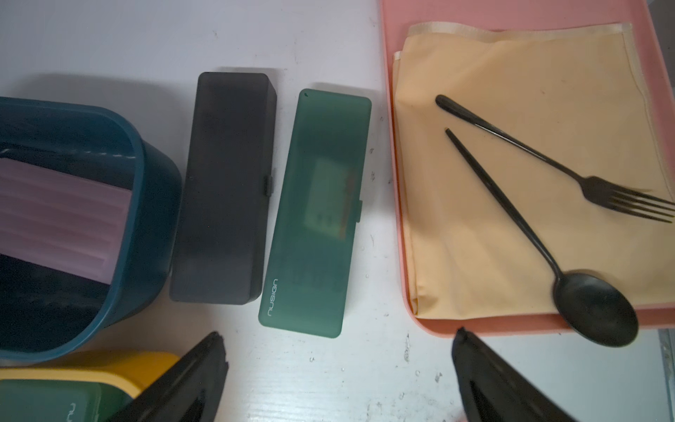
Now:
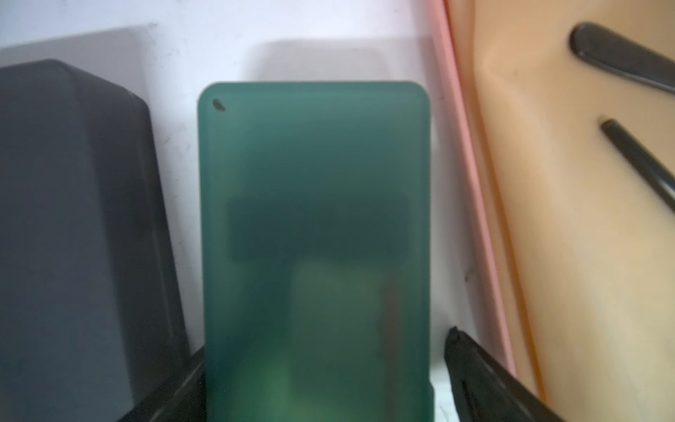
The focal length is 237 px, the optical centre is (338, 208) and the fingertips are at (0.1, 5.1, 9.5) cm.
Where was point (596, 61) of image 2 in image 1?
[445, 108]
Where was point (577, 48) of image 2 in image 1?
[438, 102]
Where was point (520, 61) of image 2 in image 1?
[414, 102]
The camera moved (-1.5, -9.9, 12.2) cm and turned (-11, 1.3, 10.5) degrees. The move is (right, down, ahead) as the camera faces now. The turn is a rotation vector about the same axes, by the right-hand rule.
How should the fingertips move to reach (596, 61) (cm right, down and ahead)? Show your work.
Same point in image 1: (445, 108)
Lens distortion: small
Corrected for the turn = (445, 108) rotated by (11, -1.3, -10.5) degrees = (424, 30)
Disparity in x = 424 - 596 = -172 px
Pixels from centre = 424 - 338 = 86 px
Depth = (focal length * move right - pixels from centre * move ahead) / disparity = (237 * (-1.5) - 86 * 12.2) / (-172) = (-355.5 - 1049.2) / (-172) = -1404.7 / (-172) = 8.2 cm
Right of the camera ≈ 9.0 cm
Down from the camera ≈ -4.8 cm
Offset = (right, down, depth) - fingertips = (9.0, -4.8, 8.2) - (0.1, 5.1, 9.5) = (8.9, -9.9, -1.3) cm
Between the fingers? no
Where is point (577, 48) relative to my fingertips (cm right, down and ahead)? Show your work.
Same point in image 1: (438, 102)
Lens distortion: small
Corrected for the turn = (438, 102) rotated by (11, -1.3, -10.5) degrees = (416, 24)
Disparity in x = 416 - 577 = -161 px
Pixels from centre = 416 - 338 = 78 px
Depth = (focal length * move right - pixels from centre * move ahead) / disparity = (237 * (-1.5) - 78 * 12.2) / (-161) = (-355.5 - 951.6) / (-161) = -1307.1 / (-161) = 8.1 cm
Right of the camera ≈ 8.3 cm
Down from the camera ≈ -5.2 cm
Offset = (right, down, depth) - fingertips = (8.3, -5.2, 8.1) - (0.1, 5.1, 9.5) = (8.2, -10.3, -1.4) cm
Between the fingers? no
